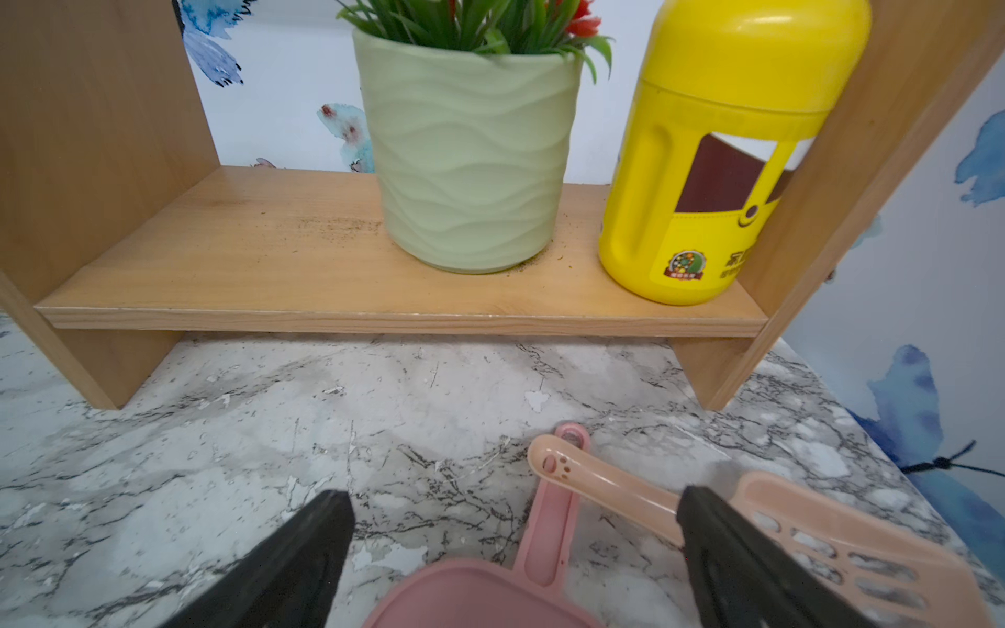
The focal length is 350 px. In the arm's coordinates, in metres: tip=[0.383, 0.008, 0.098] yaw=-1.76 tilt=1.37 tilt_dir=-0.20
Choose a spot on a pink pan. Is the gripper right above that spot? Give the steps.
Pink pan: pixel (479, 592)
Spot straight below the gripper: (490, 607)
Gap right in the picture ≈ -0.005 m
Gap up in the picture ≈ 0.004 m
Picture right, in the arm's axes = (cos(yaw), sin(yaw)) = (cos(-1.76), sin(-1.76)) = (-0.188, -0.982)
Picture up, in the arm's axes = (-sin(yaw), cos(yaw)) = (0.982, -0.188)
Move = gap right × picture right + gap up × picture up = -0.005 × (-0.188, -0.982) + 0.004 × (0.982, -0.188) = (0.005, 0.004) m
Goal = tip + move = (0.383, 0.008) + (0.005, 0.004) = (0.388, 0.012) m
Length of the move = √(0.005² + 0.004²) = 0.006 m
Lined up (within 0.02 m)? 0.006 < 0.02, so yes
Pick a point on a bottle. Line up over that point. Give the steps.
Bottle: pixel (708, 190)
Spot straight below the gripper: (490, 607)
Gap right in the picture ≈ 0.076 m
Gap up in the picture ≈ 0.097 m
Picture right, in the arm's axes = (cos(yaw), sin(yaw)) = (cos(-1.76), sin(-1.76)) = (-0.188, -0.982)
Picture up, in the arm's axes = (-sin(yaw), cos(yaw)) = (0.982, -0.188)
Move = gap right × picture right + gap up × picture up = 0.076 × (-0.188, -0.982) + 0.097 × (0.982, -0.188) = (0.081, -0.093) m
Goal = tip + move = (0.383, 0.008) + (0.081, -0.093) = (0.464, -0.085) m
Length of the move = √(0.081² + (-0.093)²) = 0.123 m
Lined up before the move (within 0.02 m)? 0.123 ≥ 0.02, so no
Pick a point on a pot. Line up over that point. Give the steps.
Pot: pixel (469, 163)
Spot straight below the gripper: (490, 607)
Gap right in the picture ≈ -0.022 m
Gap up in the picture ≈ 0.108 m
Picture right, in the arm's axes = (cos(yaw), sin(yaw)) = (cos(-1.76), sin(-1.76)) = (-0.188, -0.982)
Picture up, in the arm's axes = (-sin(yaw), cos(yaw)) = (0.982, -0.188)
Move = gap right × picture right + gap up × picture up = -0.022 × (-0.188, -0.982) + 0.108 × (0.982, -0.188) = (0.110, 0.001) m
Goal = tip + move = (0.383, 0.008) + (0.110, 0.001) = (0.493, 0.009) m
Length of the move = √(0.110² + 0.001²) = 0.110 m
Lined up before the move (within 0.02 m)? 0.110 ≥ 0.02, so no
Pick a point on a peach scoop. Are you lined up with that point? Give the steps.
Peach scoop: pixel (814, 523)
Spot straight below the gripper: (490, 607)
Gap right in the picture ≈ 0.153 m
Gap up in the picture ≈ 0.032 m
Picture right, in the arm's axes = (cos(yaw), sin(yaw)) = (cos(-1.76), sin(-1.76)) = (-0.188, -0.982)
Picture up, in the arm's axes = (-sin(yaw), cos(yaw)) = (0.982, -0.188)
Move = gap right × picture right + gap up × picture up = 0.153 × (-0.188, -0.982) + 0.032 × (0.982, -0.188) = (0.003, -0.156) m
Goal = tip + move = (0.383, 0.008) + (0.003, -0.156) = (0.386, -0.148) m
Length of the move = √(0.003² + (-0.156)²) = 0.156 m
Lined up (within 0.02 m)? 0.156 ≥ 0.02, so no
